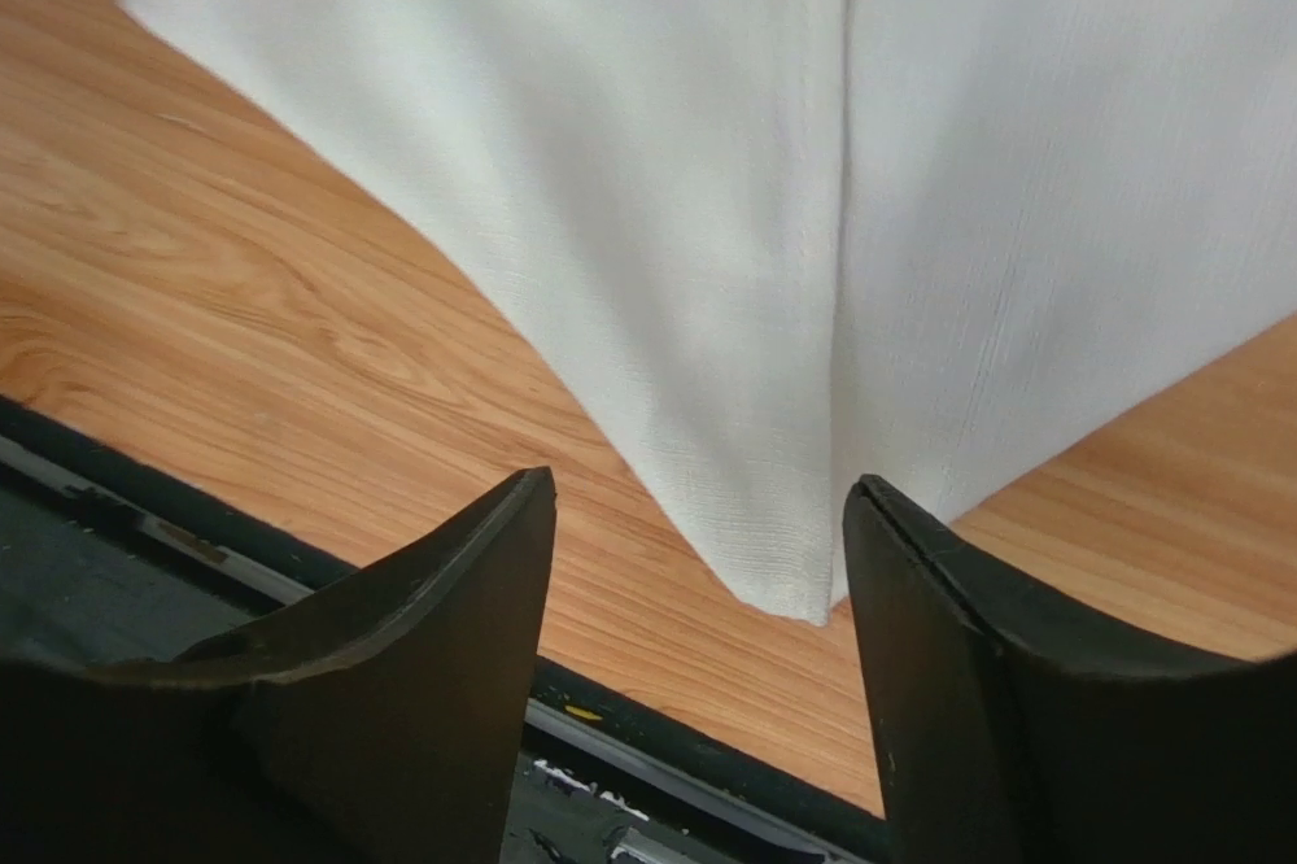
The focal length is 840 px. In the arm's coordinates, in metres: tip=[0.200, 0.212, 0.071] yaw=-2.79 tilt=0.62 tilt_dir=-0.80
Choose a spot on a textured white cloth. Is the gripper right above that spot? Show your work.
Textured white cloth: at (878, 187)
Going straight down, the gripper lands at: (763, 397)
Offset right in the picture ~ 0.025 m
Offset up in the picture ~ 0.048 m
Picture right, in the arm's axes = (cos(yaw), sin(yaw)) = (cos(-2.79), sin(-2.79)) = (-0.939, -0.344)
Picture up, in the arm's axes = (-sin(yaw), cos(yaw)) = (0.344, -0.939)
Move = offset right * picture right + offset up * picture up = 0.025 * (-0.939, -0.344) + 0.048 * (0.344, -0.939) = (-0.007, -0.054) m
Goal = tip + move = (0.200, 0.212) + (-0.007, -0.054) = (0.193, 0.158) m
Distance to move = sqrt((-0.007)**2 + (-0.054)**2) = 0.054 m
Lined up (within 0.02 m)? 0.054 >= 0.02, so no
